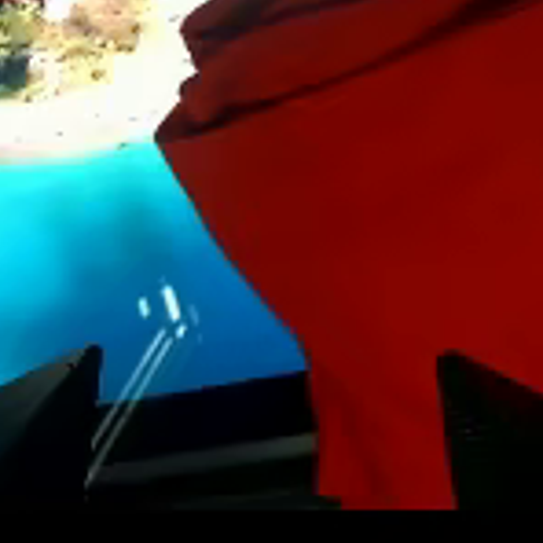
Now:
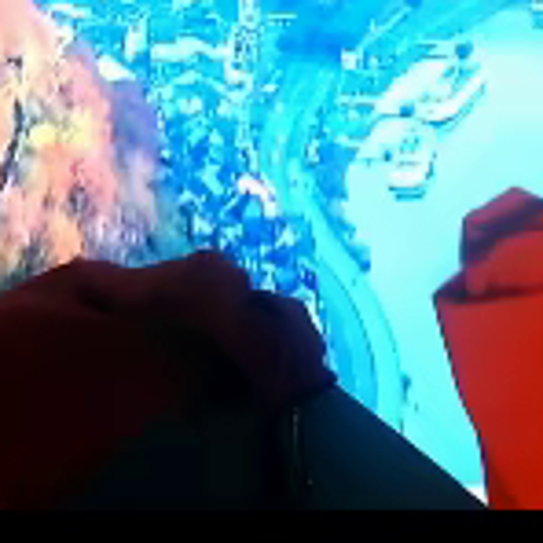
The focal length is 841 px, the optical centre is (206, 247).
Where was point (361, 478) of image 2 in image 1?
on the gripper
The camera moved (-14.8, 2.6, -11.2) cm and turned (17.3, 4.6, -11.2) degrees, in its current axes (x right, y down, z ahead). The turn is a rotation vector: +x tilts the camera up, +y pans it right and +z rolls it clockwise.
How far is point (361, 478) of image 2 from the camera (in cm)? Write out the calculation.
Match in image 1: it moves with the camera, so can't triangulate
Depth by eye ≈ 11.0 cm
